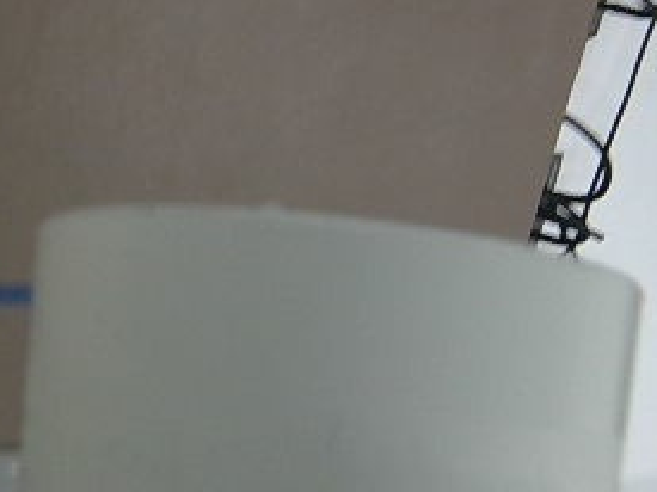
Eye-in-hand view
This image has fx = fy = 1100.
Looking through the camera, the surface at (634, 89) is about 32.5in away.
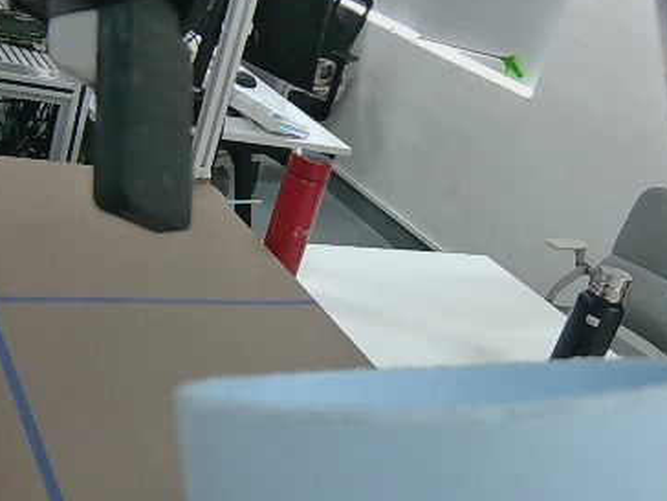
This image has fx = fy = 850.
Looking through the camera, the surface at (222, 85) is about 52.1in away.
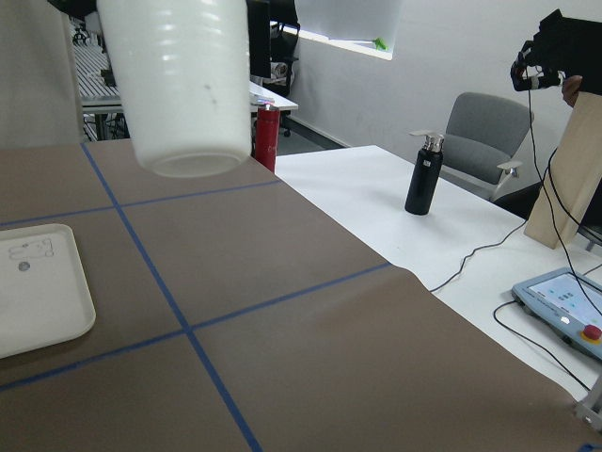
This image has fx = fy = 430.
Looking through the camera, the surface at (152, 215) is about 34.9in away.
